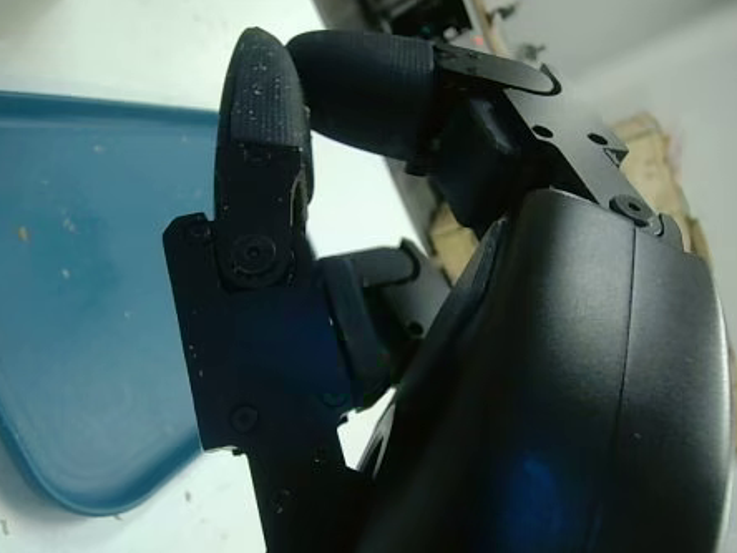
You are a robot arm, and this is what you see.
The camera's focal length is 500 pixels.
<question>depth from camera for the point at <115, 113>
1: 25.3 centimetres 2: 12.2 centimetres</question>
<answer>1: 25.3 centimetres</answer>
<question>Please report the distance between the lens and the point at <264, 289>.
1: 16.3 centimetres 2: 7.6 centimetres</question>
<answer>2: 7.6 centimetres</answer>
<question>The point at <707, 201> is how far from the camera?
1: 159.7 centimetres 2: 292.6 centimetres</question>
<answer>2: 292.6 centimetres</answer>
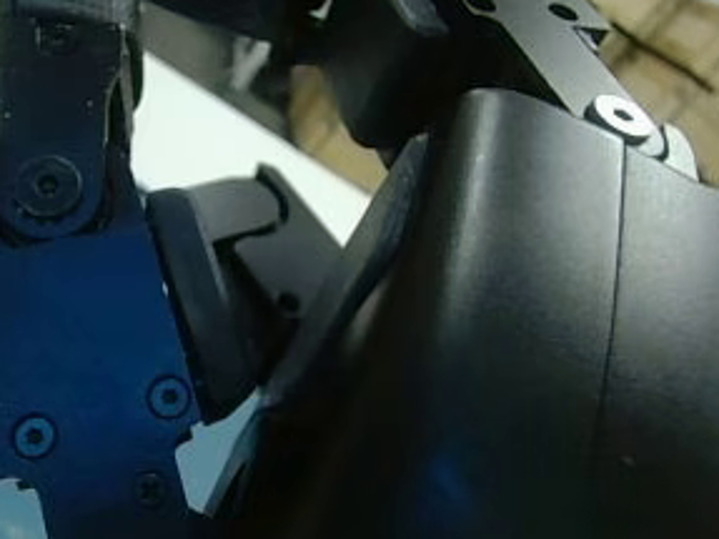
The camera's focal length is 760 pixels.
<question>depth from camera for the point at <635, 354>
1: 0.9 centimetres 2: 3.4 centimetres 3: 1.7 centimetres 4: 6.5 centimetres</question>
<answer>4: 6.5 centimetres</answer>
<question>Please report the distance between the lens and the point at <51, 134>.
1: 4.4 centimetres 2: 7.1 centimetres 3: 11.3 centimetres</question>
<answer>2: 7.1 centimetres</answer>
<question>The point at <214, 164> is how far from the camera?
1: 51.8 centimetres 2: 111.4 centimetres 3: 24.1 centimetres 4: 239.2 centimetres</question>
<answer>1: 51.8 centimetres</answer>
